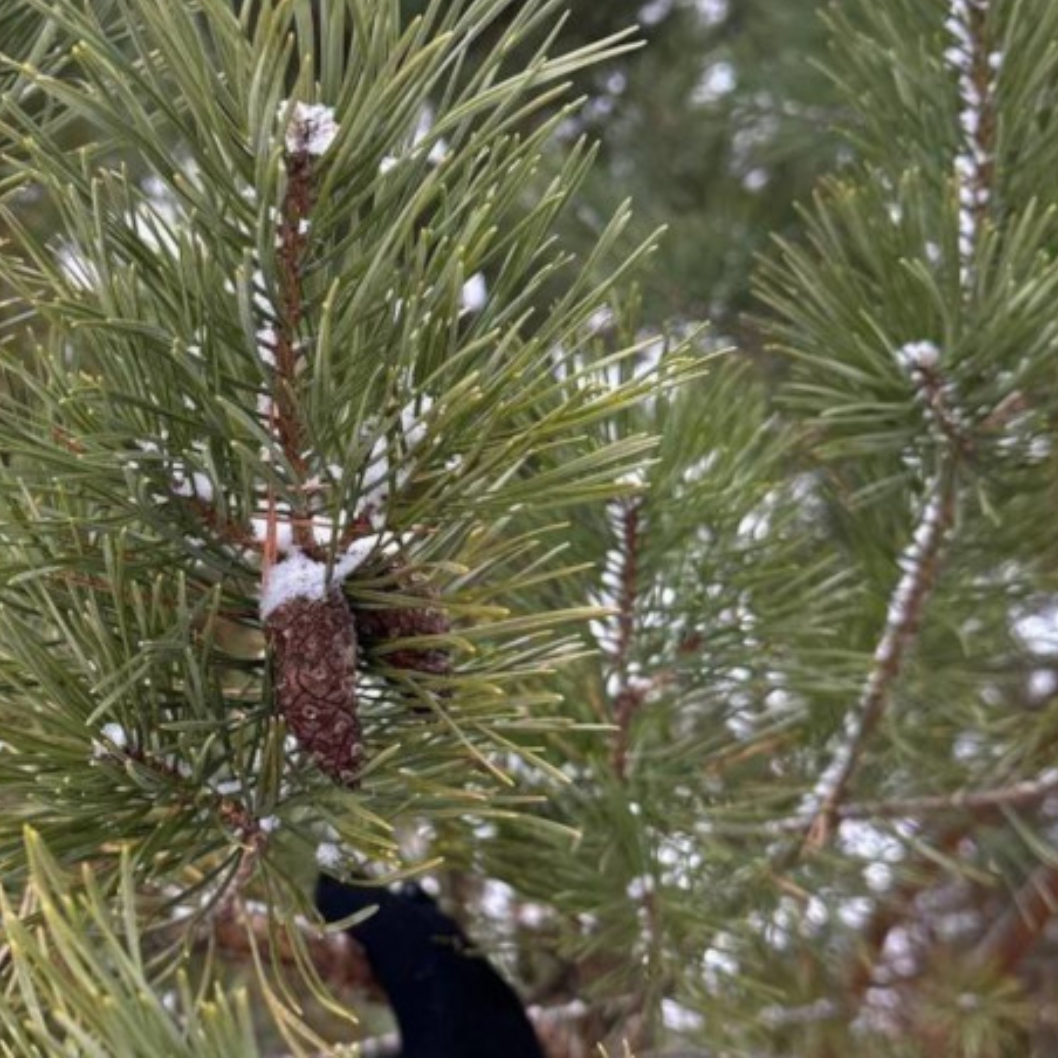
How far does the black glove lie from the point of view of this shot in centimeters? A rough figure will do. Digits only.
66

